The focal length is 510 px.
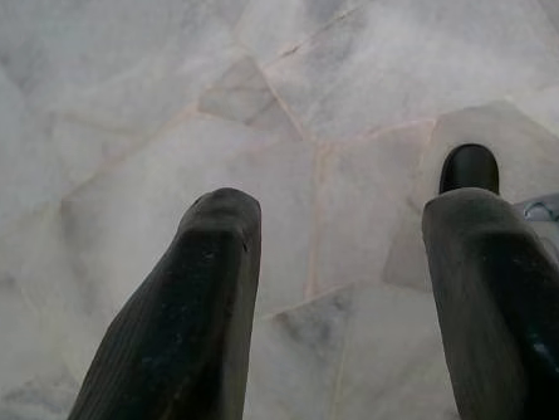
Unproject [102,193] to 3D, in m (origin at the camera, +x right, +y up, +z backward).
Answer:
(-0.239, 0.024, -0.703)

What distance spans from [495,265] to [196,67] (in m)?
0.641

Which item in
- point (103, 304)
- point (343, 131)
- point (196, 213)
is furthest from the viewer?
point (103, 304)

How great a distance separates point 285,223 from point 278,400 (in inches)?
9.24

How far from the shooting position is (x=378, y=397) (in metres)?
0.661

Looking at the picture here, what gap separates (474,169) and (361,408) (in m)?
0.337

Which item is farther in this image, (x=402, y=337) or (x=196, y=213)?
(x=402, y=337)

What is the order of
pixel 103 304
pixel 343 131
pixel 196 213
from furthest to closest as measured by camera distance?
1. pixel 103 304
2. pixel 343 131
3. pixel 196 213

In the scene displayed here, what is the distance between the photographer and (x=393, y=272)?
0.640 m

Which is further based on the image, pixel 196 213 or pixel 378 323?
pixel 378 323

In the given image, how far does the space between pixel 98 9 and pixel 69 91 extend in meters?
0.116

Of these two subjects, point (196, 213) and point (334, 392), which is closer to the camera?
point (196, 213)

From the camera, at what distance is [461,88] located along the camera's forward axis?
0.604 metres

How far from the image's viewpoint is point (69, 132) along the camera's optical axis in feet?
2.305

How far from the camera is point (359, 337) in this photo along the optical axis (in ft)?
2.153

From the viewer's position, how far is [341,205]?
0.644m

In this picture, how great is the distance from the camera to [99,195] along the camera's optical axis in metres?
0.704

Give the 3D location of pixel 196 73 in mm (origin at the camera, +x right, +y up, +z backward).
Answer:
(-108, 179, -663)

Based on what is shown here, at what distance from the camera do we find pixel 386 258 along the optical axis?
2.100 ft

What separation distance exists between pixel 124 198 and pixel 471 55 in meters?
0.484

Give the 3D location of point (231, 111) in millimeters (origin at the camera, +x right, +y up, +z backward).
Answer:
(-61, 128, -658)

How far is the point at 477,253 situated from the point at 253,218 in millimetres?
38

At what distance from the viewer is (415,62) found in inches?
24.04
